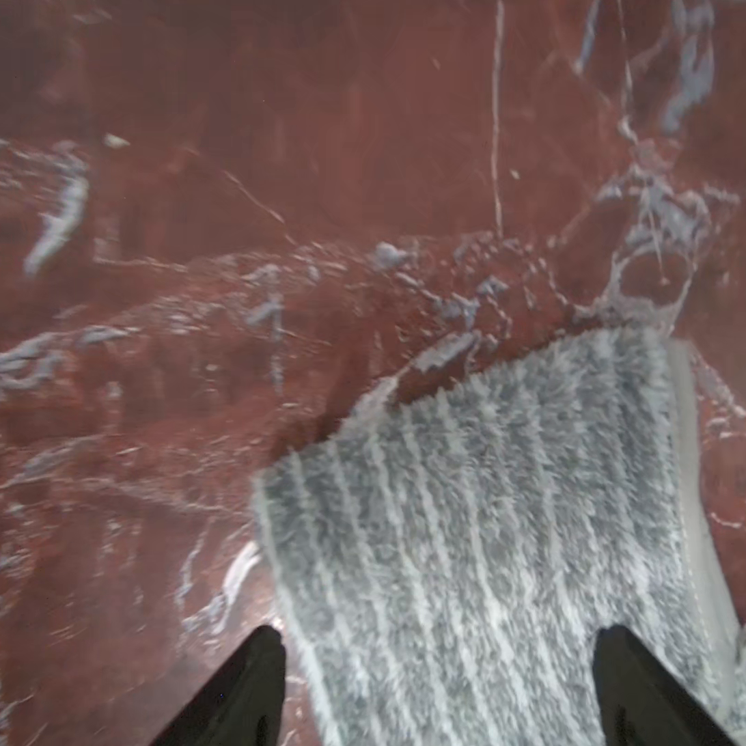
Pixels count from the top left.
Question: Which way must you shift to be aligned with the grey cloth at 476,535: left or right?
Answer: Right

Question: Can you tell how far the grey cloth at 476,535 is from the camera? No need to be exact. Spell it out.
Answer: Five inches

